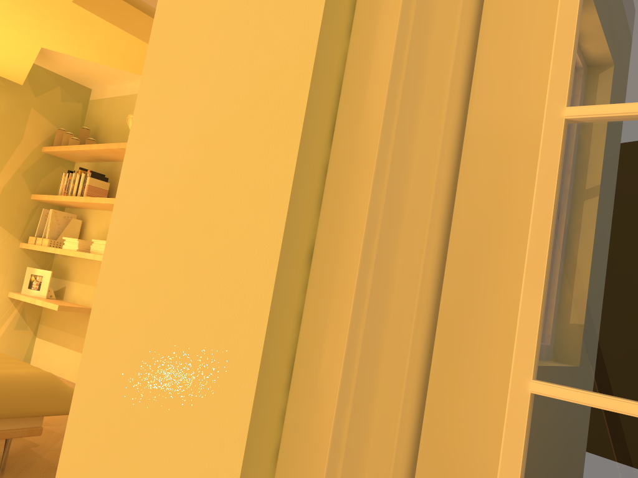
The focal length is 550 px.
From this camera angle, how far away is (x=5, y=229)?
4.34 m

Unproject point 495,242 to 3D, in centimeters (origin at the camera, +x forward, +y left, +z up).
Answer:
(68, -22, 0)

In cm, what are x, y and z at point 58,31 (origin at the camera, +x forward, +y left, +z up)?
(309, 146, 116)

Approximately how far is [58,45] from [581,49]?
3348 millimetres

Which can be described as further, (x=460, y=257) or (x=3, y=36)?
(x=3, y=36)

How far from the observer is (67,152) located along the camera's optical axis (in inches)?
172

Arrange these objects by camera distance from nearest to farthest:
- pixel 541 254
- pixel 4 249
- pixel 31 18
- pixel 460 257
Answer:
pixel 541 254 → pixel 460 257 → pixel 31 18 → pixel 4 249

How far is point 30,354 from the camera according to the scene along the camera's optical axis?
4564 mm

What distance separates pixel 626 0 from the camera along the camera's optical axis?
66 centimetres

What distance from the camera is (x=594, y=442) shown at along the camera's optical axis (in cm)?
60

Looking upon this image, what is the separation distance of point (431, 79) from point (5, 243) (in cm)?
447

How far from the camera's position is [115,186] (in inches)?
171

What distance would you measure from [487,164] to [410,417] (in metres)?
0.33

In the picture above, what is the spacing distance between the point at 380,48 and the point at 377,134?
11 cm

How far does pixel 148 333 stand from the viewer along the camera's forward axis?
2.41 feet

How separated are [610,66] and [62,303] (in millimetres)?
4244

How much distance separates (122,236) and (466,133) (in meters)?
0.51

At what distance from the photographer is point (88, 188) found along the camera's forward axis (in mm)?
4127

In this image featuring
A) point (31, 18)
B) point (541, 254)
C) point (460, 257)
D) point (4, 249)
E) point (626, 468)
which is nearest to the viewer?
point (626, 468)

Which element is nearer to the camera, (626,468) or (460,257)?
(626,468)

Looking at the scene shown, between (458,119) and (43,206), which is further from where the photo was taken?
(43,206)

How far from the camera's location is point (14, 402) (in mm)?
2158

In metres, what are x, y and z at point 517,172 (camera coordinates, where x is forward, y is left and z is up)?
(0.68, -0.24, 0.08)
